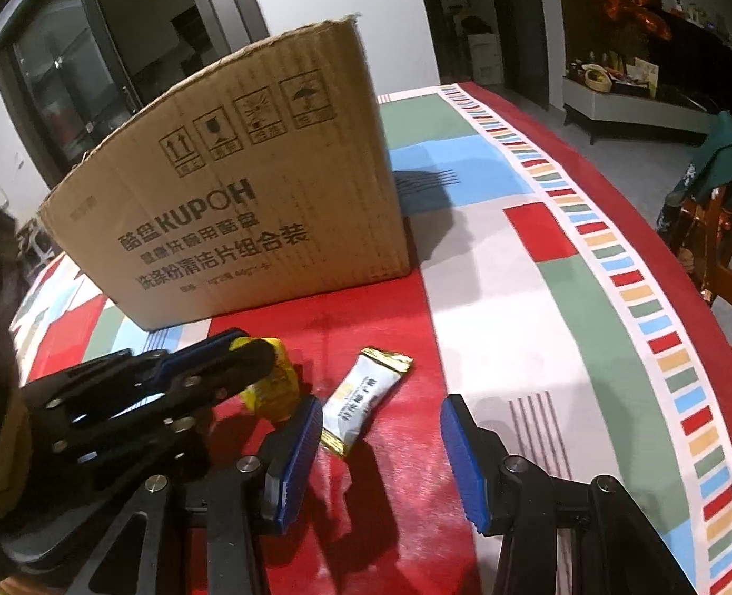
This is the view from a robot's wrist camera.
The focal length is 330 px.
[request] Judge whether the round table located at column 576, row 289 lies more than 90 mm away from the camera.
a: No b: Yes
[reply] b
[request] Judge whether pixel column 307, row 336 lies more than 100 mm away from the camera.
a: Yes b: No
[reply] a
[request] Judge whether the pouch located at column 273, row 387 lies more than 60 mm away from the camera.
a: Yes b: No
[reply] a
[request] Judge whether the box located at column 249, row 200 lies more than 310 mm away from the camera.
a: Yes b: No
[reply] b
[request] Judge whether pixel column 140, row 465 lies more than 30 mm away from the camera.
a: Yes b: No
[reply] a
